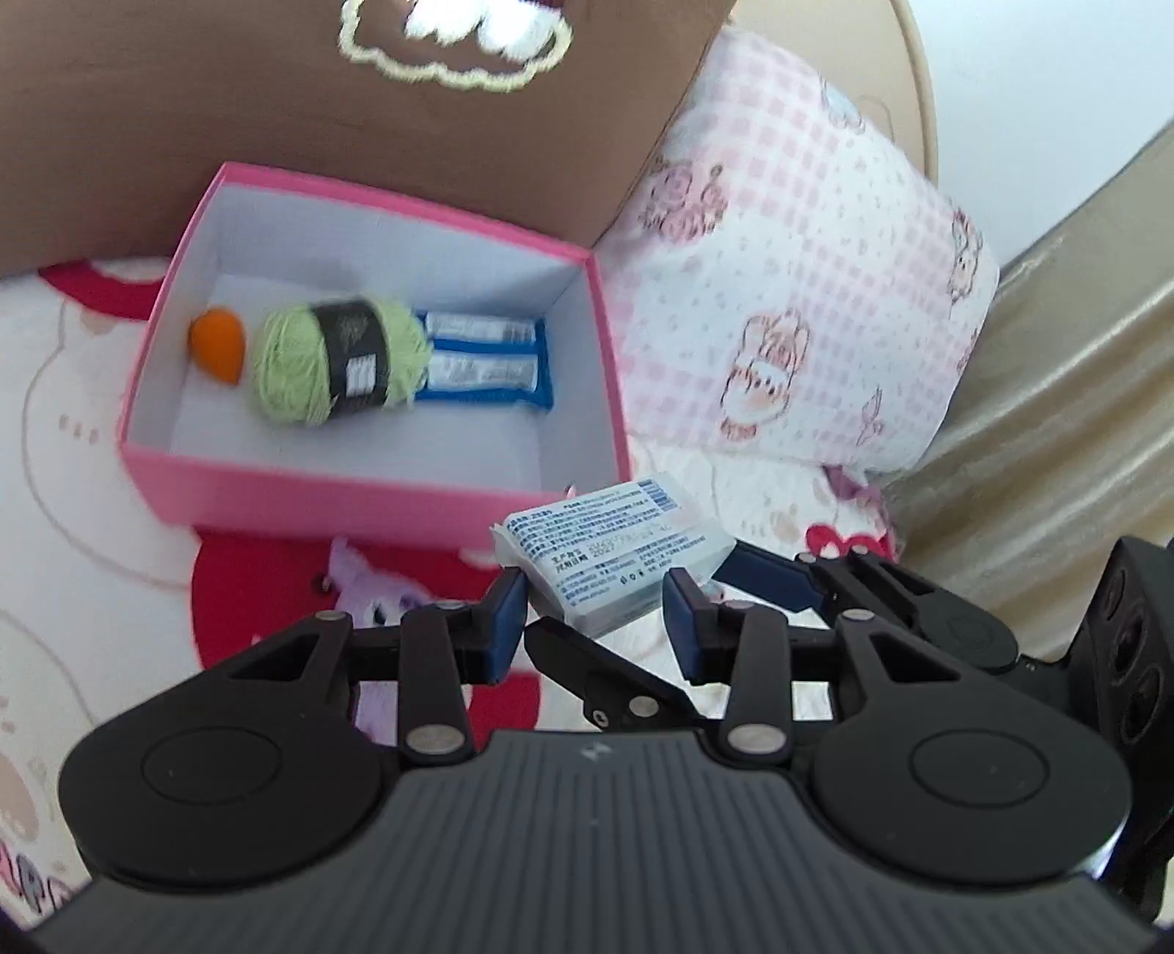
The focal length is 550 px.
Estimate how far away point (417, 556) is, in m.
0.344
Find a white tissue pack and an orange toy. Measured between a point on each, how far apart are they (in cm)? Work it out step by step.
White tissue pack: pixel (596, 555), depth ≈ 15.4 cm
Orange toy: pixel (218, 332), depth ≈ 28.9 cm
Offset in the image plane ≈ 26.6 cm
Depth offset = 28.9 − 15.4 = 13.5 cm
Distance = √(offset in the image plane² + depth offset²) = √(26.6² + 13.5²) = 29.8 cm
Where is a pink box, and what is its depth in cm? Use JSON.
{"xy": [205, 475], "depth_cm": 20.5}
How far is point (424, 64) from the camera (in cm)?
27.4
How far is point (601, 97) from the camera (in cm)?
33.0
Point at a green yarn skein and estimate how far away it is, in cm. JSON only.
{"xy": [291, 372], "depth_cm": 28.0}
